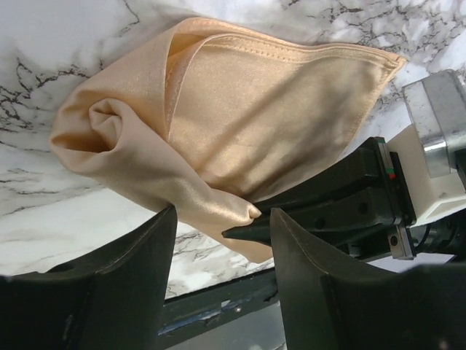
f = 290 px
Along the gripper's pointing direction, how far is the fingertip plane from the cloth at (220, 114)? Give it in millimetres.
Estimated 57 millimetres.
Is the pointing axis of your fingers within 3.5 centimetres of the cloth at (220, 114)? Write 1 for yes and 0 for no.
1
